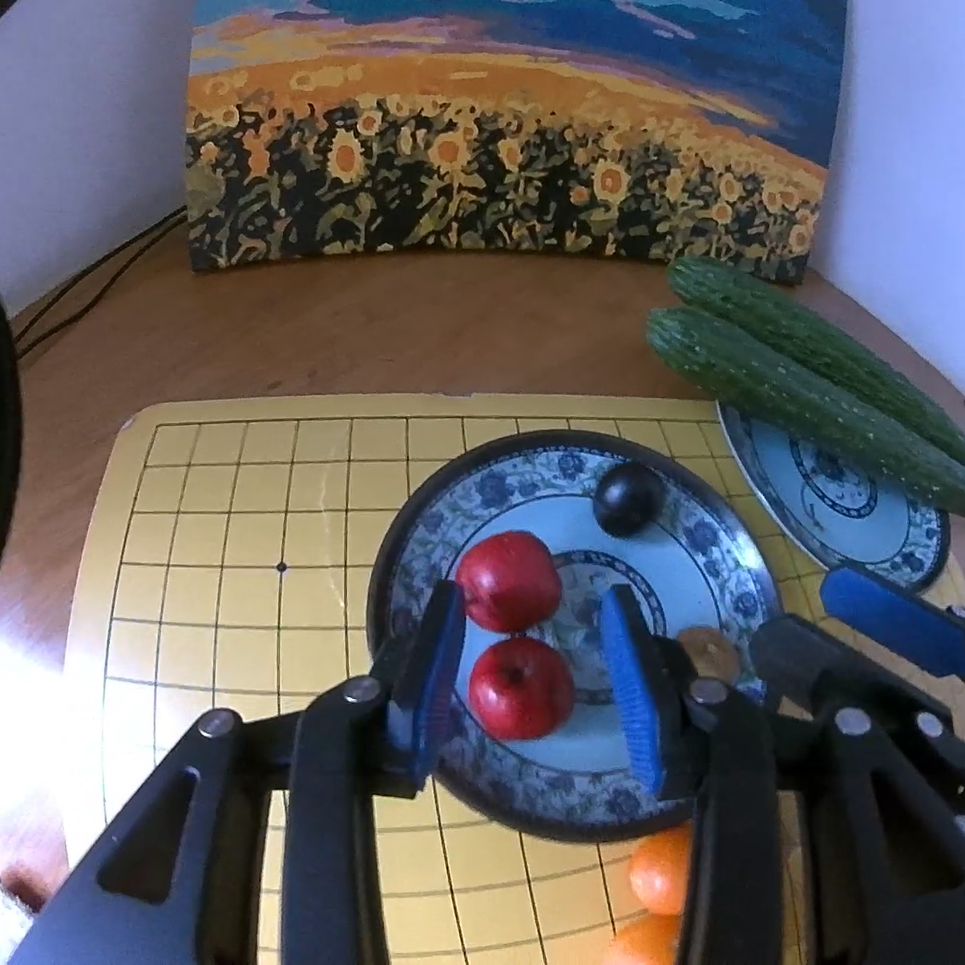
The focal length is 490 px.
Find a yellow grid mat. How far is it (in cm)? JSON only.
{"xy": [231, 565], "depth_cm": 14.8}
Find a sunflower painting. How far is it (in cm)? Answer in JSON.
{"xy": [511, 100], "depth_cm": 23.7}
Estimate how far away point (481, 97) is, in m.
0.231
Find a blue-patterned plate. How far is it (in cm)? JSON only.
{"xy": [720, 557], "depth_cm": 18.3}
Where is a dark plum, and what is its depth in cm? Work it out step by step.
Location: (627, 498)
Edge pixels: (600, 526), (655, 472)
Apparent size = √((655 - 600)² + (526 - 472)²) = 77 px
Real size ≈ 2.8 cm
Distance from the camera = focal length × real size / apparent size = 490 × 2.8 / 77 = 17.8 cm
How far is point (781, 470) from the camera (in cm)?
22.3
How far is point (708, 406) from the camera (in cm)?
24.7
